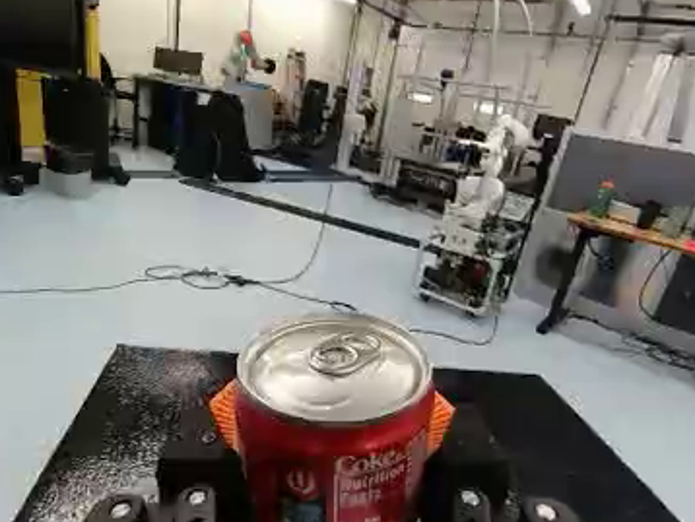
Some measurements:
Let me know the depth of the point at column 129, row 509. Answer in metres.
0.11
How much distance separates the camera from the point at column 474, row 191 (metres)?
2.75
How far does the point at column 468, row 214 lie from the point of view of this shot (metres)?
2.83
What is the depth value of the point at column 6, row 224 (metres)?
2.99
Who is nearer to the camera, the point at column 546, row 292 or the point at column 484, row 342?
point at column 484, row 342
If you measured straight from the point at column 484, row 342 to the point at column 129, row 509 with a ruler, what would you get (metres)?
2.67
If I'm looking through this camera, how far away is the point at column 49, row 195 (metres)?
3.85
